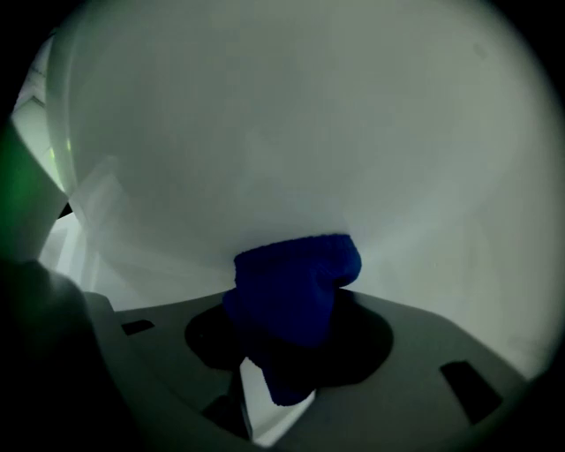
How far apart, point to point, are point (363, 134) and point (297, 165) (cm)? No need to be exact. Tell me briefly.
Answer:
It comes to 4 centimetres.
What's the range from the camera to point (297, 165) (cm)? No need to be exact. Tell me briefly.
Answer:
Roughly 6 centimetres.
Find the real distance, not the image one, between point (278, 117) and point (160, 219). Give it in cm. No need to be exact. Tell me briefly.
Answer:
~8 centimetres
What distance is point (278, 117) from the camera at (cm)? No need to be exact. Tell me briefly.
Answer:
That's 5 centimetres.
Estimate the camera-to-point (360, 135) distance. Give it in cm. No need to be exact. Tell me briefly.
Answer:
Roughly 5 centimetres from the viewpoint.
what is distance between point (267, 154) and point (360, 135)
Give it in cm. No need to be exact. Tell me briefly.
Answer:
They're about 5 centimetres apart.
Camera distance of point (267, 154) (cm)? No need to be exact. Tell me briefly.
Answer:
Point (267, 154) sits about 5 centimetres away.
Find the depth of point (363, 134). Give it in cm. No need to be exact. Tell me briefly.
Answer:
5 centimetres from the camera.
